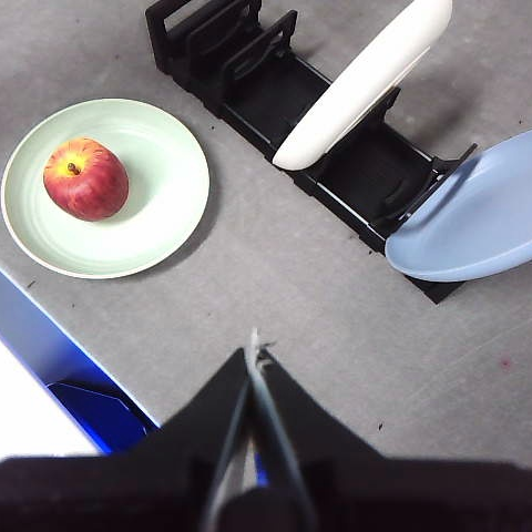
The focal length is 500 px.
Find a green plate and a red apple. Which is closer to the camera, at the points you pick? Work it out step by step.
Green plate: at (156, 188), depth ≈ 51.5 cm
Red apple: at (87, 178), depth ≈ 44.3 cm
Compare the depths: 44.3 < 51.5
Closer to the camera: red apple
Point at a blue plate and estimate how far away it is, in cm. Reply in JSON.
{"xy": [510, 204], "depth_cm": 43.1}
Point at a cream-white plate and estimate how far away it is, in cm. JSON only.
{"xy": [366, 78], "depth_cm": 34.8}
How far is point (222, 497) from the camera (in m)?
0.085
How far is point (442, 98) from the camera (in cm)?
57.1
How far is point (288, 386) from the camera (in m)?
0.105
